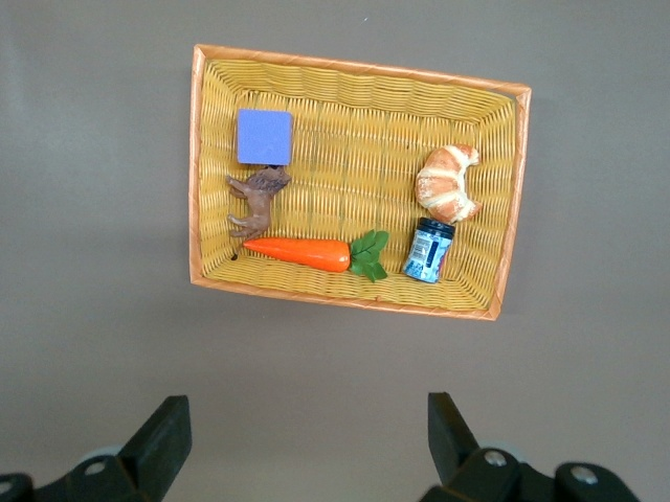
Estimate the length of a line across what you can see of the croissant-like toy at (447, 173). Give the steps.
Actual size ≈ 9.6 cm
Opposite edges: (446, 146), (449, 223)
Apparent size = sqrt((449 - 446)^2 + (223 - 146)^2) = 77 px
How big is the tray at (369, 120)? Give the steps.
Actual size ≈ 39.3 cm
Opposite edges: (190, 165), (520, 203)
Apparent size = sqrt((520 - 190)^2 + (203 - 165)^2) = 332 px
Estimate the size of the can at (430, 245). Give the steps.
Actual size ≈ 7.6 cm
Opposite edges: (419, 280), (438, 222)
Apparent size = sqrt((438 - 419)^2 + (280 - 222)^2) = 61 px
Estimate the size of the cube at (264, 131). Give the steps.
Actual size ≈ 6.0 cm
Opposite edges: (263, 163), (265, 110)
Apparent size = sqrt((265 - 263)^2 + (163 - 110)^2) = 53 px
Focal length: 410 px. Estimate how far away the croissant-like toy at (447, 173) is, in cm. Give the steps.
Distance from the camera = focal length * actual size / apparent size = 410 * 9.6 / 77 = 51.1 cm
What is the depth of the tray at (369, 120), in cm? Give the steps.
Distance from the camera = focal length * actual size / apparent size = 410 * 39.3 / 332 = 48.5 cm
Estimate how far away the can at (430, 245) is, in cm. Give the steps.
Distance from the camera = focal length * actual size / apparent size = 410 * 7.6 / 61 = 51.1 cm
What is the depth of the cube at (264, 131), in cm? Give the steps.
Distance from the camera = focal length * actual size / apparent size = 410 * 6.0 / 53 = 46.4 cm
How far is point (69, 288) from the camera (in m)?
0.564
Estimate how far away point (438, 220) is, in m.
0.533
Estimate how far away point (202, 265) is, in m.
0.500
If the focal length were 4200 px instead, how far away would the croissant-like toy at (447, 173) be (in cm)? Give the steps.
Distance from the camera = focal length * actual size / apparent size = 4200 * 9.6 / 77 = 523.6 cm
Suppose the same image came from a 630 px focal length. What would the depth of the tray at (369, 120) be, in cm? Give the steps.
Distance from the camera = focal length * actual size / apparent size = 630 * 39.3 / 332 = 74.6 cm
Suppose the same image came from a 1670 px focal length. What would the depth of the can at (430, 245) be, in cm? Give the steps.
Distance from the camera = focal length * actual size / apparent size = 1670 * 7.6 / 61 = 208.1 cm
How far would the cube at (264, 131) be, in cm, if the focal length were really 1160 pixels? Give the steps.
Distance from the camera = focal length * actual size / apparent size = 1160 * 6.0 / 53 = 131.3 cm
